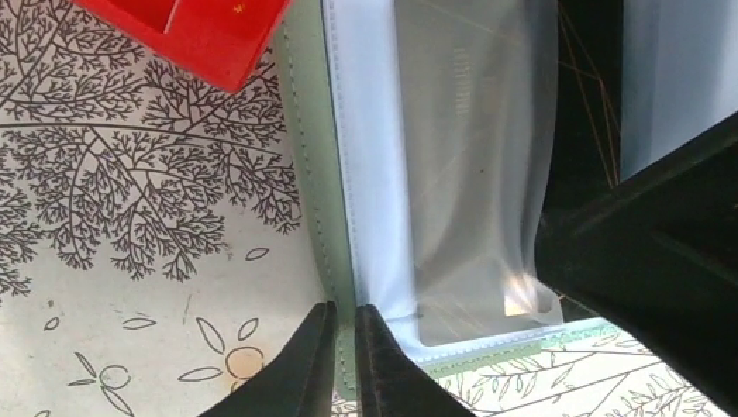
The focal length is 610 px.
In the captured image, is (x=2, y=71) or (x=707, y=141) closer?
(x=707, y=141)

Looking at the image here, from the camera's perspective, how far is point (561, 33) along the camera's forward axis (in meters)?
0.146

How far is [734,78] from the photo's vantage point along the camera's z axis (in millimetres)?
153

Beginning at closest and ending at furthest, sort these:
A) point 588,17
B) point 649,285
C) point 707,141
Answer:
point 707,141, point 649,285, point 588,17

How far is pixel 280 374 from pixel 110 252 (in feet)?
0.211

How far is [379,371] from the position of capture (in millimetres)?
99

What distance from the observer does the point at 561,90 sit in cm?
14.8

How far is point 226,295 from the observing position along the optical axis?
0.146m

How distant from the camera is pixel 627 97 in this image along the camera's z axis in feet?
0.491

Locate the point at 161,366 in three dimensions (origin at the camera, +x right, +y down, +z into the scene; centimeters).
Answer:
(-5.1, 3.9, 14.6)

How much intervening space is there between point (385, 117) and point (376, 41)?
0.056 feet

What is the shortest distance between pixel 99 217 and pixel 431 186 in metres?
0.078

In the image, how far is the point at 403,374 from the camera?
97mm

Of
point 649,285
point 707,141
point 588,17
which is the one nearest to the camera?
point 707,141

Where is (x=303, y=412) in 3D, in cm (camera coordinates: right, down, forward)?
(-0.9, 2.9, 8.5)

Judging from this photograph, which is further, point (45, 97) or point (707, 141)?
point (45, 97)

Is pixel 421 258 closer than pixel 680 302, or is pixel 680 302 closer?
pixel 680 302

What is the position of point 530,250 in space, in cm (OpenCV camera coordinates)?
(4.1, 1.1, 15.3)

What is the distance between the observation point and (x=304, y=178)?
14.4 cm

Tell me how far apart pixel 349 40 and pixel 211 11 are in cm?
4.7

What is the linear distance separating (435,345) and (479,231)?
3.2cm

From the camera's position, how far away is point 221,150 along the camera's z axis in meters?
0.140

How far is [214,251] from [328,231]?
0.028 m
